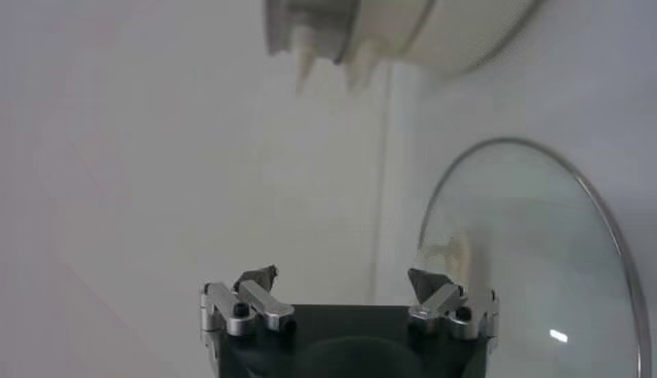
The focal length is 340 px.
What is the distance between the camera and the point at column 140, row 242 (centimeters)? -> 60.8
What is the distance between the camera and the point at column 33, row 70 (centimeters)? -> 57.4
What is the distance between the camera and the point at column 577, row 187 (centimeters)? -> 22.8
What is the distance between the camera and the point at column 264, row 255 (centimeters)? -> 63.0
